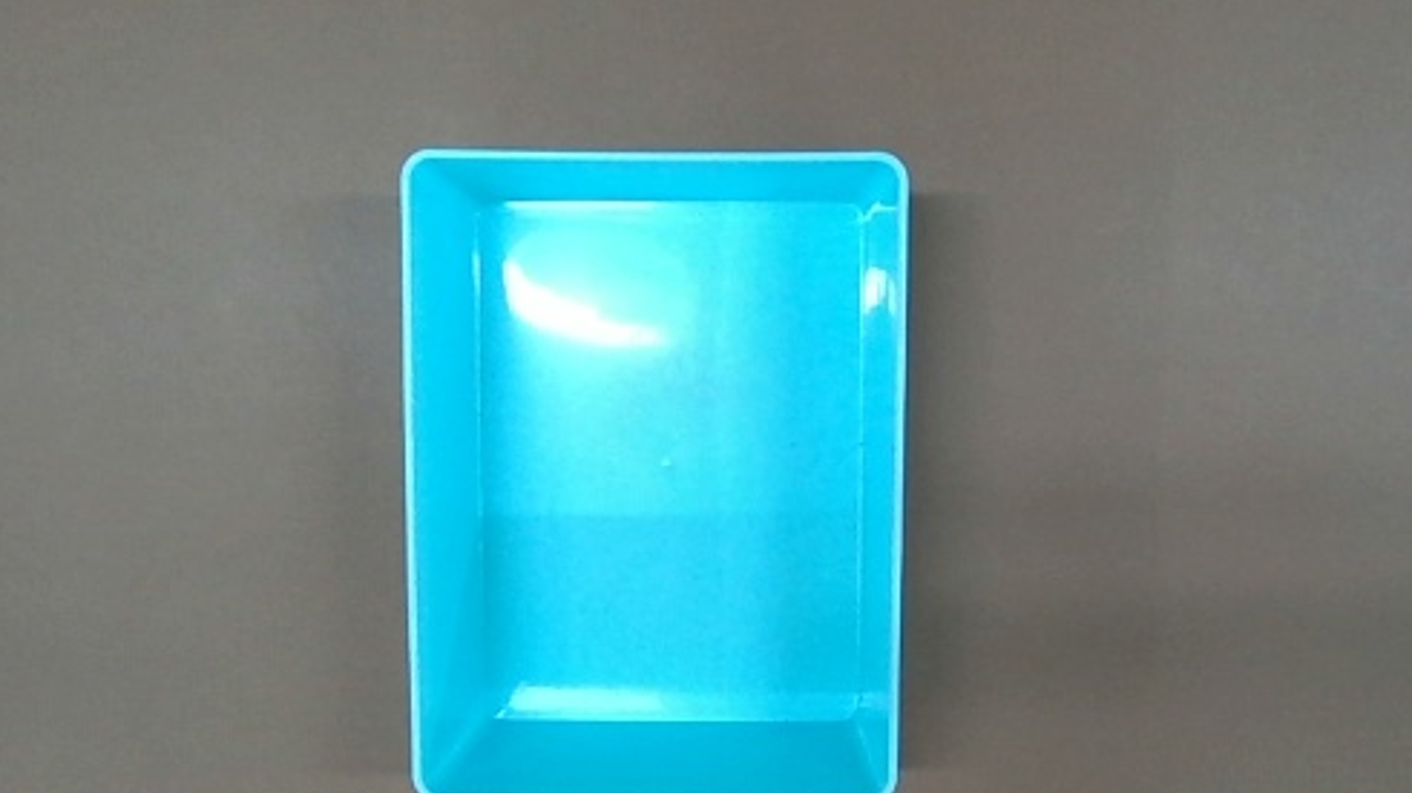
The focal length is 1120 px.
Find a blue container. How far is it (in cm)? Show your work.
Location: (657, 340)
Edge pixels: (409, 478), (898, 478)
Span in pixels = 898 - 409 = 489 px
Physical span ≈ 25.1 cm
Distance from the camera = focal length * physical span / span in pixels = 1120 * 25.1 / 489 = 57.5 cm
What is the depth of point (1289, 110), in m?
0.632
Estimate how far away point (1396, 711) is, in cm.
66.4
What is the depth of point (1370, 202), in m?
0.637
